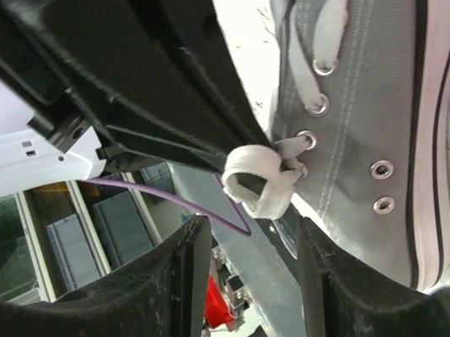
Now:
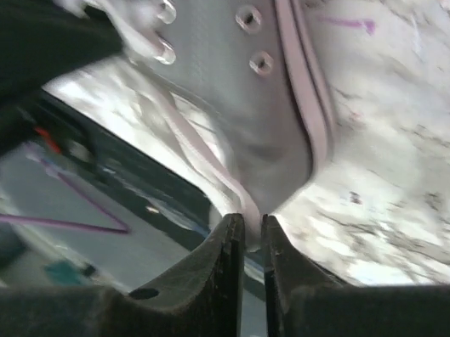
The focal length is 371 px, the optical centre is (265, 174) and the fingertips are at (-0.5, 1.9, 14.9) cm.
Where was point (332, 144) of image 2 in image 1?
[442, 268]
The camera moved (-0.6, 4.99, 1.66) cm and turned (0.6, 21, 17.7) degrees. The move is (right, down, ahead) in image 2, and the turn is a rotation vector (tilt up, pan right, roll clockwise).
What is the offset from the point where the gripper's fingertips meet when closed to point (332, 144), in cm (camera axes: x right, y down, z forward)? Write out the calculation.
In image 1: (442, 268)
Lens distortion: small
Corrected for the turn = (442, 268) rotated by (-0.6, -21, -17.7) degrees = (314, 229)
Shift in y = 229 − 144 = 85 px
Pixels from centre = 229 − 174 = 55 px
Depth = (focal length × move down − pixels from centre × move ahead) ÷ shift = (371 × 4.99 − 55 × 1.66) ÷ 85 = (1851.29 − 91.3) ÷ 85 = 1759.99 ÷ 85 = 20.7 cm
Right of the camera = (x − centre x) × depth ÷ focal length = (332 − 265) × 20.7 ÷ 371 = 3.7 cm
Down from the camera = (y − centre y) × depth ÷ focal length = (144 − 174) × 20.7 ÷ 371 = -1.7 cm
Offset = (right, down, depth) − fingertips = (3.7, -1.7, 20.7) − (-0.5, 1.9, 14.9) = (4.2, -3.6, 5.8) cm
Is that point where the fingertips would close? no
